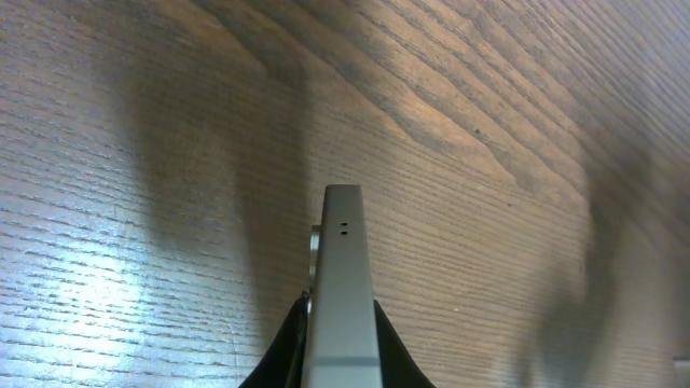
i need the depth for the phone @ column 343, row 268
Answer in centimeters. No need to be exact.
Roughly 8 cm from the viewpoint.

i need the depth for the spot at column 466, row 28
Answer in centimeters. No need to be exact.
Roughly 18 cm from the viewpoint.

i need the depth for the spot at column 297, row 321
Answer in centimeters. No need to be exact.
Roughly 7 cm from the viewpoint.

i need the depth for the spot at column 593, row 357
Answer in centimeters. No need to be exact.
Roughly 29 cm from the viewpoint.

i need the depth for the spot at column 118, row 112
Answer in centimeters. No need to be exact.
Roughly 12 cm from the viewpoint.

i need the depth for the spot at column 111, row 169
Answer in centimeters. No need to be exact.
Roughly 13 cm from the viewpoint.

